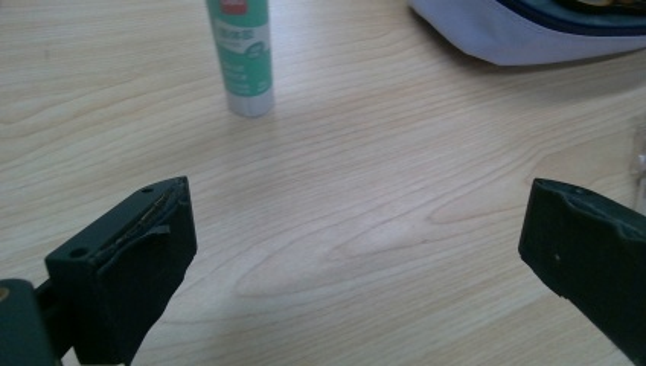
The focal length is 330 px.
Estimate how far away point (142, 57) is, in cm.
19.3
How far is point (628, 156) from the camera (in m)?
0.180
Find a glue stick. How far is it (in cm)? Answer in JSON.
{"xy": [238, 17], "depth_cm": 12.9}
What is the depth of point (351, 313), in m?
0.127
